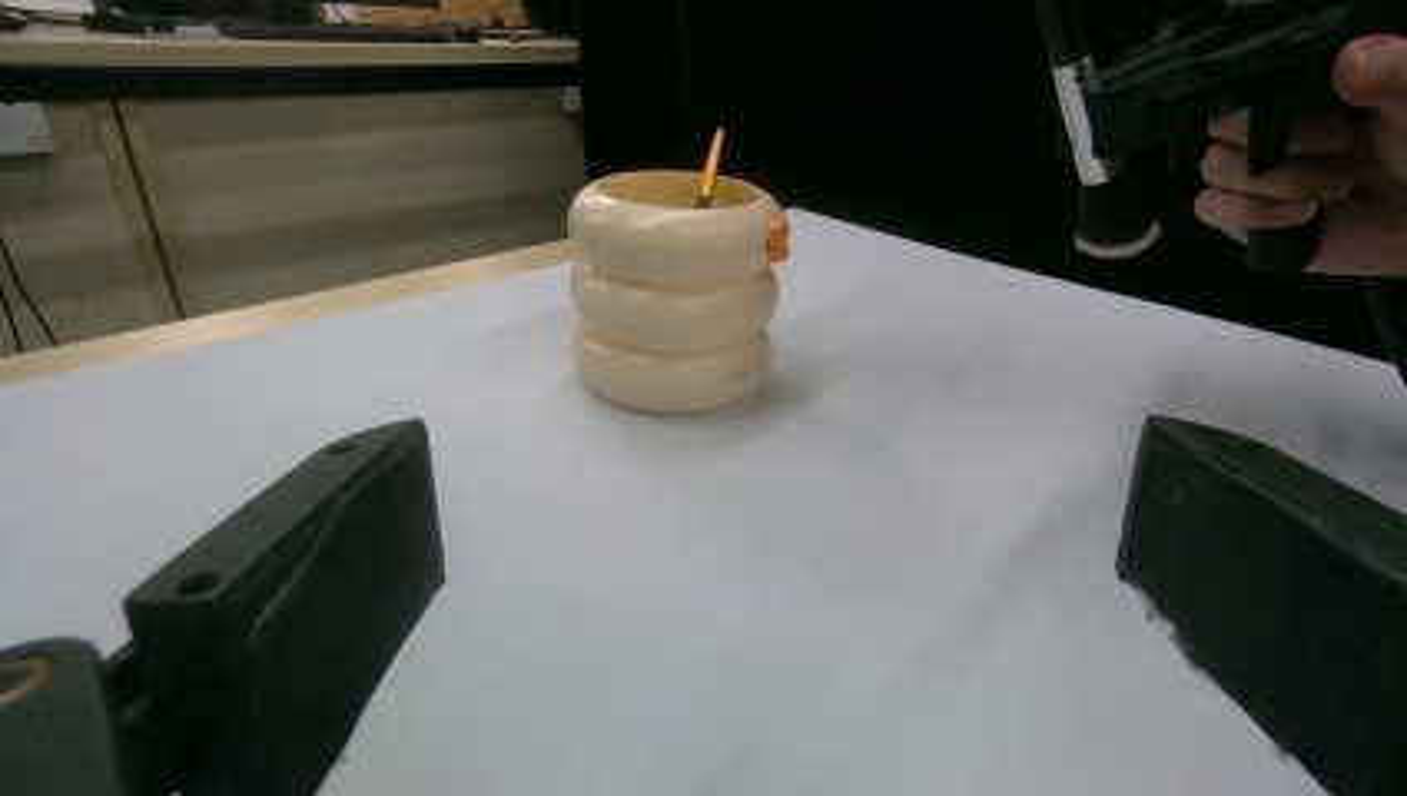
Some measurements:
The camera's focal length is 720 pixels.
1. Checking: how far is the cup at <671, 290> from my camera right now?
Around 31.9 cm
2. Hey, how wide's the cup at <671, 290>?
Around 9.7 cm
